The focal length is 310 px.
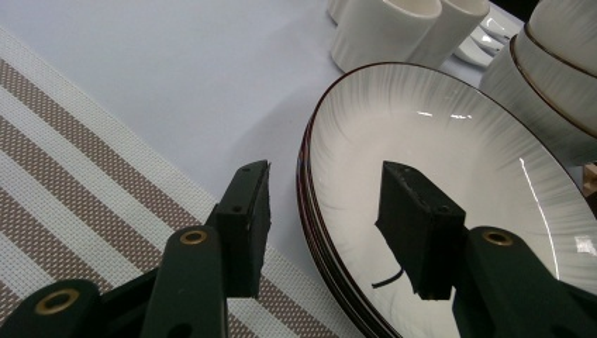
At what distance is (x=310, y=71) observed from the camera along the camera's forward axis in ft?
0.794

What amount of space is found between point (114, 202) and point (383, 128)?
0.538 ft

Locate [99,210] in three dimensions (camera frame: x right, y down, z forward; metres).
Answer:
(-0.095, 0.020, 0.144)

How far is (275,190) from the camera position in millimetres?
178

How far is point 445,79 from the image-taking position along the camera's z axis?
0.208m

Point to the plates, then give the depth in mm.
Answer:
(451, 148), 220 mm

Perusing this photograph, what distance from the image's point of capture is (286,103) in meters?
0.217

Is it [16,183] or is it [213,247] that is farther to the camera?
[16,183]

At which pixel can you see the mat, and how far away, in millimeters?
[64, 183], 146 millimeters

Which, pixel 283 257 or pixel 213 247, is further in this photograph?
pixel 283 257

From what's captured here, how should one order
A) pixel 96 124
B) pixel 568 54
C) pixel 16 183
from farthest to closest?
pixel 568 54 > pixel 96 124 > pixel 16 183

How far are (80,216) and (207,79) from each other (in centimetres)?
11.2

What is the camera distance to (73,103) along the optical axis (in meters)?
0.168

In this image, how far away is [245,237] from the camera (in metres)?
0.070

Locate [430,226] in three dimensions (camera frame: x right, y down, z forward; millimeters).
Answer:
(32, 14, 74)

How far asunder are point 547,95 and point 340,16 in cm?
17.2

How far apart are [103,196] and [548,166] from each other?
26.4 cm

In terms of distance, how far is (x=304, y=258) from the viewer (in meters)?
0.162

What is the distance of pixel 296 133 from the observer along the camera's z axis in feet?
0.673
